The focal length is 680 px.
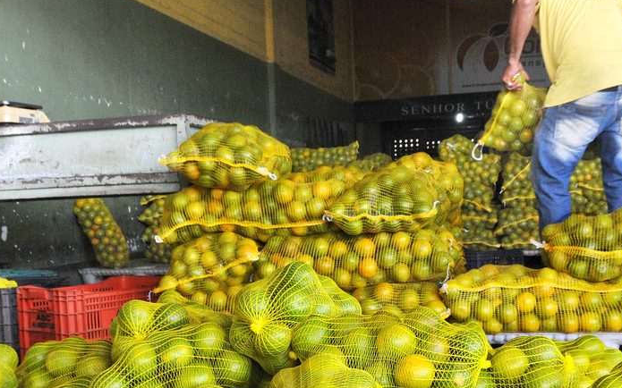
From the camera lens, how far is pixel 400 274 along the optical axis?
3.92 m

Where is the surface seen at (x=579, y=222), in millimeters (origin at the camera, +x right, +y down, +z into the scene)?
(1554, 163, 3858)

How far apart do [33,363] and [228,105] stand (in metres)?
8.34

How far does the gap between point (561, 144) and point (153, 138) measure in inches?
104

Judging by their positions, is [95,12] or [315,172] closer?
[315,172]

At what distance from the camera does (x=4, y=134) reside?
444 centimetres

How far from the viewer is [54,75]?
22.3 ft

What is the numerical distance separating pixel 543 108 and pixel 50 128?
3.29 meters

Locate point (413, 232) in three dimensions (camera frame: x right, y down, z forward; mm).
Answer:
(607, 232, 3990)

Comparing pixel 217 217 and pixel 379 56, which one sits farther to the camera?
pixel 379 56

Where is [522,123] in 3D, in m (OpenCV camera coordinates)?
(1.70, -0.56, 5.42)

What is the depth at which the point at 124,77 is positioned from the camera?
7876mm

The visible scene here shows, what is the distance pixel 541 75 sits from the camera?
48.2 ft

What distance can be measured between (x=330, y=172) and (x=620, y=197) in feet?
6.64

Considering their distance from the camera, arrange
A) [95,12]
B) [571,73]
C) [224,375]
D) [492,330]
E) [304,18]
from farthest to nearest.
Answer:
[304,18]
[95,12]
[571,73]
[492,330]
[224,375]

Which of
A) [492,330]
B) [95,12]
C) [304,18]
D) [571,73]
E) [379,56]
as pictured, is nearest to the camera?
[492,330]

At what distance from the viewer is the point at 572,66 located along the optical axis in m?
4.47

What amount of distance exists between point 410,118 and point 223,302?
11.6 m

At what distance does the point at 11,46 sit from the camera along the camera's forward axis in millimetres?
6293

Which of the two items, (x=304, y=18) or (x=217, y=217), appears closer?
(x=217, y=217)

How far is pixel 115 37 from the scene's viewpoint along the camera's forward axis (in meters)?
7.77

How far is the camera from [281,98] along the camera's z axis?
12514mm

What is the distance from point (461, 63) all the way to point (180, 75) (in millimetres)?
8583
